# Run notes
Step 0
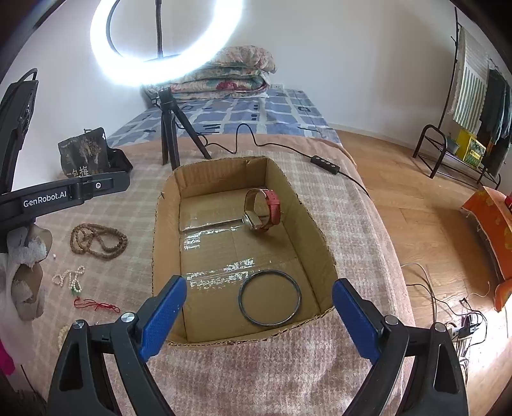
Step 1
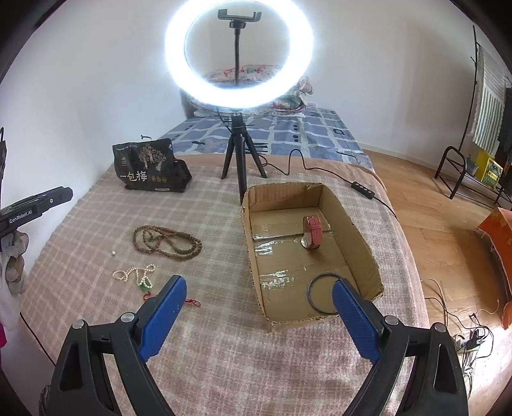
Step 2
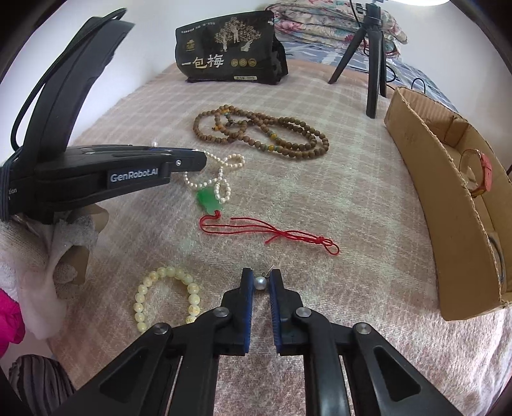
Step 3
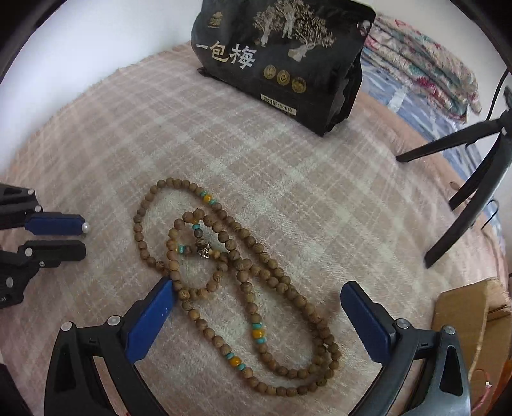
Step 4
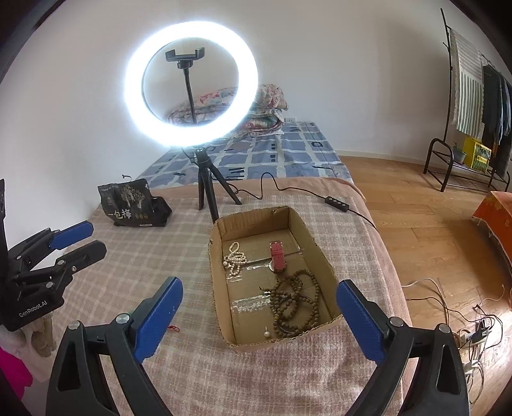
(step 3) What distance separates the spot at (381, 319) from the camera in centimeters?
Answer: 6.6 cm
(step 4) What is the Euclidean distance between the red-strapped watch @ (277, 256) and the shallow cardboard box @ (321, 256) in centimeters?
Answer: 7.3 cm
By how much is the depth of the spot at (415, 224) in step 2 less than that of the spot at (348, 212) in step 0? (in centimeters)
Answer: 18.5 cm
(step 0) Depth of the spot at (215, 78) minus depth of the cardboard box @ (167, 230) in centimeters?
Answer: 62.4 cm
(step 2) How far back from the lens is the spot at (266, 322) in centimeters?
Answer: 11.0 cm
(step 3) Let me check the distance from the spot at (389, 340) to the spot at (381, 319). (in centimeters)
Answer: 1.2 cm
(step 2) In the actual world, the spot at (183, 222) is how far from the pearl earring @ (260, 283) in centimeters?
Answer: 8.0 cm
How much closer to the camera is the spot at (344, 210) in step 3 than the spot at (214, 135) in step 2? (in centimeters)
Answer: 6.8 cm
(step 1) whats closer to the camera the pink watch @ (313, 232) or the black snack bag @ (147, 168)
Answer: The pink watch
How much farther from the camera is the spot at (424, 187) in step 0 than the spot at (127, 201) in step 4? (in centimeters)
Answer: 51.3 cm
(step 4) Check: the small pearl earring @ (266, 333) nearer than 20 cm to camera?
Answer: No
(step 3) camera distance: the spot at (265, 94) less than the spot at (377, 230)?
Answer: No
